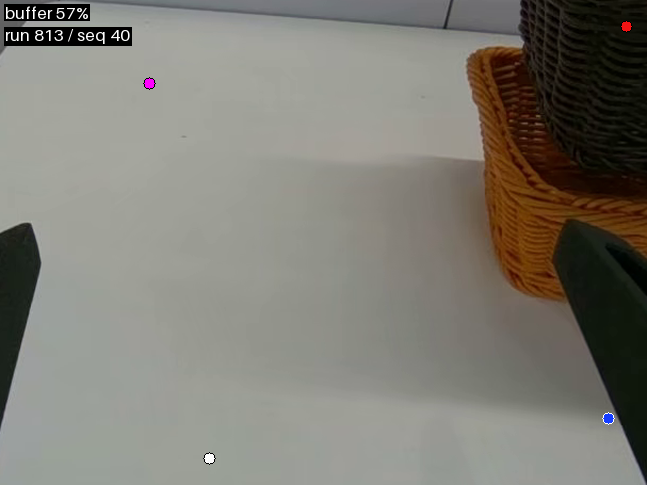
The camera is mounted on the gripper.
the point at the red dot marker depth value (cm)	31
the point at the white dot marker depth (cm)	30
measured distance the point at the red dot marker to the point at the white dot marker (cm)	26
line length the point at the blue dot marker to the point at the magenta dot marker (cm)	42
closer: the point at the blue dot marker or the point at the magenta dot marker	point at the blue dot marker
